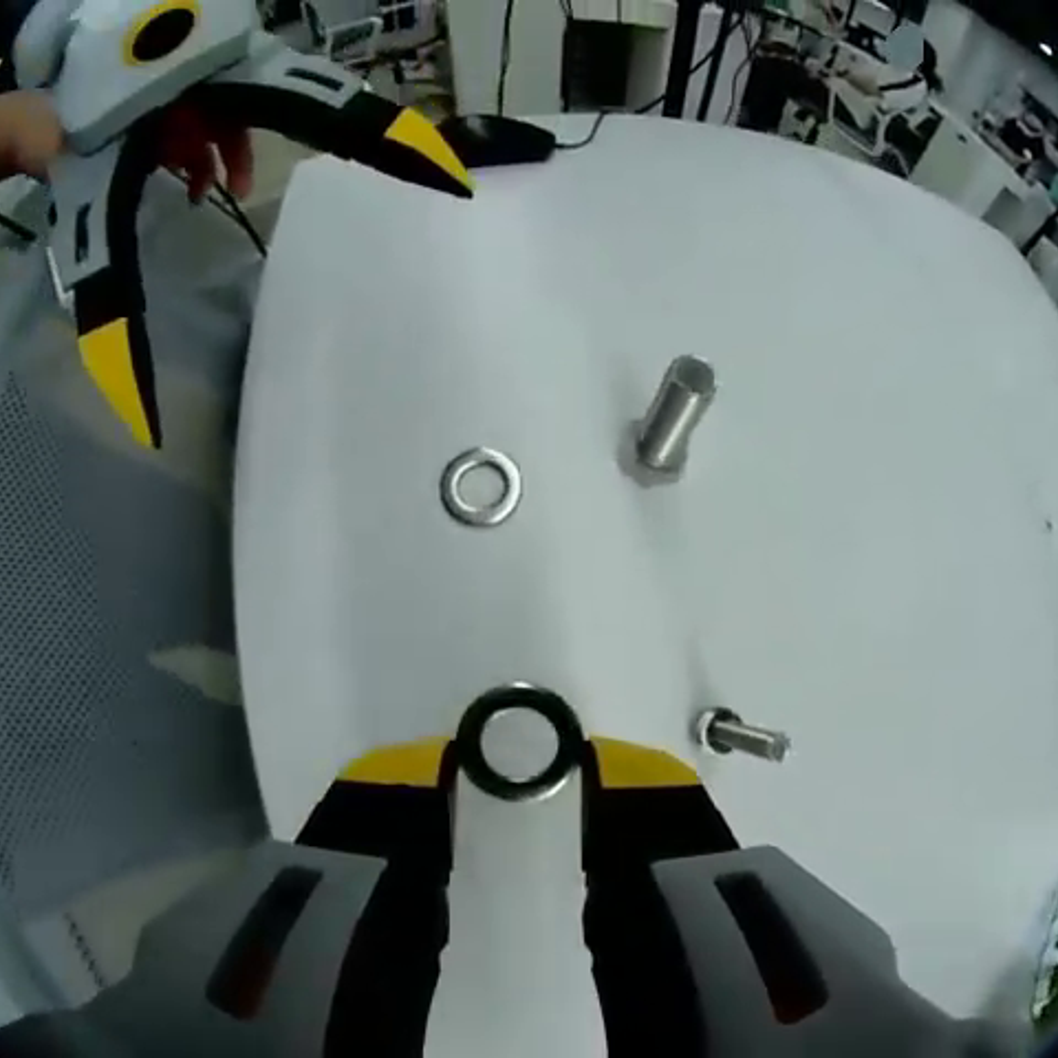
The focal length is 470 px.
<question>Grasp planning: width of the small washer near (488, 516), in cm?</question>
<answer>3.6 cm</answer>
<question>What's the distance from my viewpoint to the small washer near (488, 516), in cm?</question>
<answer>20.5 cm</answer>
